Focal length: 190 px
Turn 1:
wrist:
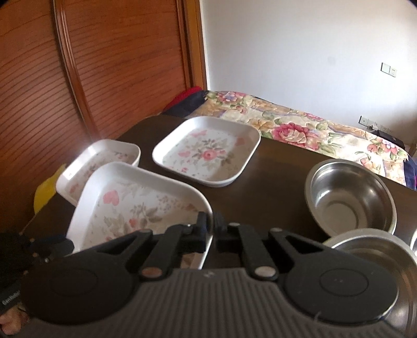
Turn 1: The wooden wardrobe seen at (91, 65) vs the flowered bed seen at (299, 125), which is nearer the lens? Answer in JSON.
{"result": "wooden wardrobe"}
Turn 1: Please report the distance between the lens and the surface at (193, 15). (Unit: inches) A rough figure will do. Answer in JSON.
{"result_in": 58}
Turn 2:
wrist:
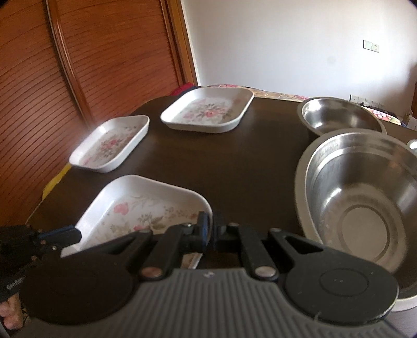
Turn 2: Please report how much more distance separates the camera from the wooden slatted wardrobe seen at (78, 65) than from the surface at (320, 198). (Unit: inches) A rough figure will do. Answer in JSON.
{"result_in": 16}
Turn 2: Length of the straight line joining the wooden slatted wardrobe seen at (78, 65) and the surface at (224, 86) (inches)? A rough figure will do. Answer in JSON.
{"result_in": 38}
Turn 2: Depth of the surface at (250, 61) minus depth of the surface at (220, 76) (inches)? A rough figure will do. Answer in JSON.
{"result_in": -12}
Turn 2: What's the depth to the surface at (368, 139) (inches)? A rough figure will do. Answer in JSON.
{"result_in": 6}
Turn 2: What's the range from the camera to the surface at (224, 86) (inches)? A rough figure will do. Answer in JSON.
{"result_in": 49}
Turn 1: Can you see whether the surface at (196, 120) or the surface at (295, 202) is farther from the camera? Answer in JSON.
{"result": "surface at (196, 120)"}
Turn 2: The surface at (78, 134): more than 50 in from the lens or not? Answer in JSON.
{"result": false}
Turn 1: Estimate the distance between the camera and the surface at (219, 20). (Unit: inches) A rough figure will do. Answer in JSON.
{"result_in": 61}
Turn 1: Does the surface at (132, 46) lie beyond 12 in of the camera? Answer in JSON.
{"result": true}
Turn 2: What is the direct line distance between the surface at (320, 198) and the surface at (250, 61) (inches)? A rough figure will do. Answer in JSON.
{"result_in": 78}
